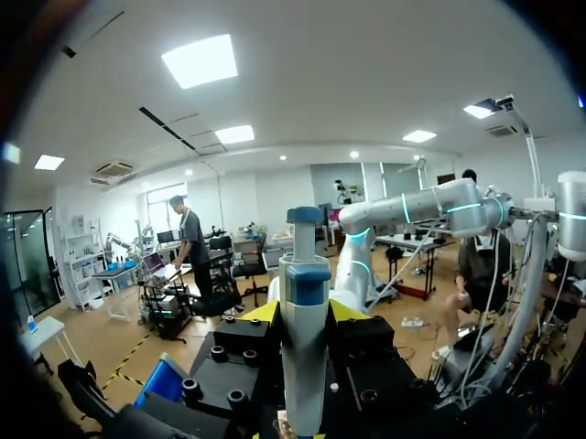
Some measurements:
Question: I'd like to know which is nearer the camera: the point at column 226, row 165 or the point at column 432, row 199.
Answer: point at column 432, row 199

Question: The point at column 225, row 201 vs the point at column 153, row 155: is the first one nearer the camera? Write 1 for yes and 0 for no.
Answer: 0

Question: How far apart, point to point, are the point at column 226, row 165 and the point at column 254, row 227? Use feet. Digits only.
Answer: 5.4

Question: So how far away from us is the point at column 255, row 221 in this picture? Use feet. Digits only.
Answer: 17.0

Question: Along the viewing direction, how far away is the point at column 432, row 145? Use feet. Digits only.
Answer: 13.1

